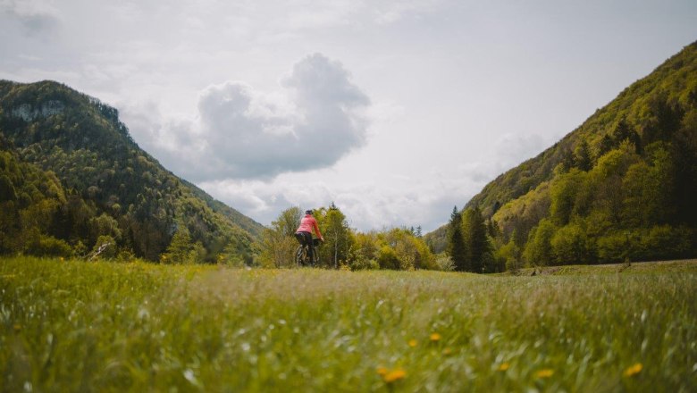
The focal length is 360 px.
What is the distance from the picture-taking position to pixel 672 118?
66.5 metres

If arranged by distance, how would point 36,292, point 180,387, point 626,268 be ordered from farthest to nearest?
point 626,268 → point 36,292 → point 180,387

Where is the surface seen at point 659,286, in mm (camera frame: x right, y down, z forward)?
(6648, 1923, 7789)

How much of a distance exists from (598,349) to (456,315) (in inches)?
53.5

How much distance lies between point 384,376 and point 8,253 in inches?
506

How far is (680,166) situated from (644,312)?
6280cm

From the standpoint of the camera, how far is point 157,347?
2992 millimetres

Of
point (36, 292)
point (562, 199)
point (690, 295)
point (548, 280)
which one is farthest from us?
point (562, 199)

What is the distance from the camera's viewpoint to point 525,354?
10.1 feet

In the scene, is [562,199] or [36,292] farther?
[562,199]

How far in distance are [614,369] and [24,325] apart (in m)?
5.29

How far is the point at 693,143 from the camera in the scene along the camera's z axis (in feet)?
173

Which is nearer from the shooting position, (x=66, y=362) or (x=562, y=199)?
(x=66, y=362)

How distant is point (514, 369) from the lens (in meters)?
2.54

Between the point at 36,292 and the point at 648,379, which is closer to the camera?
the point at 648,379

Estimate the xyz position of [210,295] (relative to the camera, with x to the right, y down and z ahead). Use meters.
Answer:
(-1.51, 1.08, 3.97)

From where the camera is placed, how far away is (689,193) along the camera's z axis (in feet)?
169

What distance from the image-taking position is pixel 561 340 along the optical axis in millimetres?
3512

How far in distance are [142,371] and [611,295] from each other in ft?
22.8

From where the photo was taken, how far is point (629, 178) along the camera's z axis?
5766cm

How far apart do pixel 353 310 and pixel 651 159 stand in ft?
248

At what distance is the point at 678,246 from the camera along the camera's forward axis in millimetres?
50844

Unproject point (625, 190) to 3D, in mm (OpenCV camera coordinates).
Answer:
(45138, -945, 59188)
